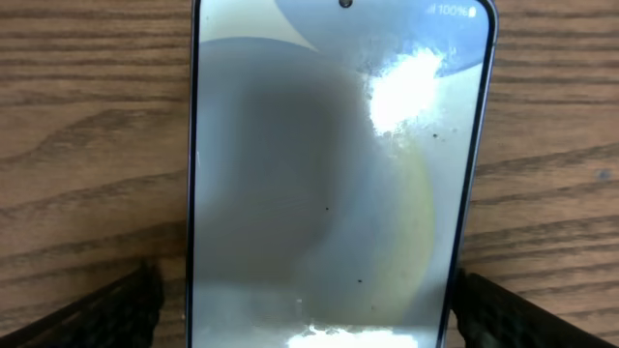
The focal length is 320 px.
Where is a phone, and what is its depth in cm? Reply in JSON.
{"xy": [340, 82], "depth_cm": 8.1}
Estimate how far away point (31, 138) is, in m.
0.09
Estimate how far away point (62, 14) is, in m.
0.09
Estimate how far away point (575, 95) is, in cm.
8.8
